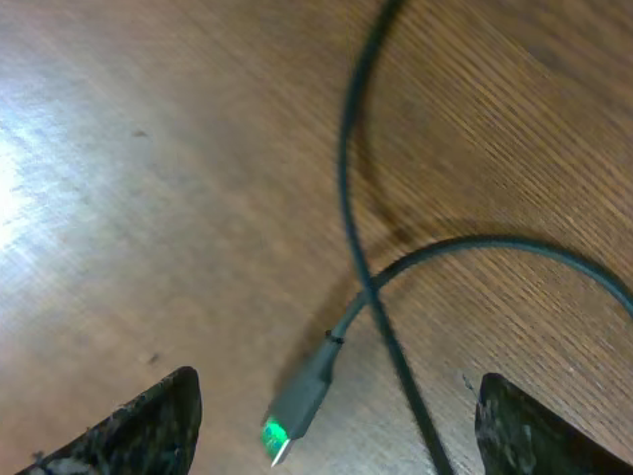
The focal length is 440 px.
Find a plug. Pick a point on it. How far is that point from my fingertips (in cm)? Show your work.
Where the fingertips would meet: at (341, 391), depth ≈ 9.5 cm
Plug: at (299, 399), depth ≈ 15.0 cm
Ahead = object depth − fingertip depth = 15.0 − 9.5 = 5.5 cm
Right of the fingertips ≈ -1.4 cm
Down from the fingertips ≈ 2.3 cm
Straight-line distance = √(ahead² + right² + down²) = √(5.5² + (-1.4)² + 2.3²) = 6.1 cm
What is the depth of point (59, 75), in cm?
15.3
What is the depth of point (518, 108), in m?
0.138
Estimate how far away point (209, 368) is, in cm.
15.4
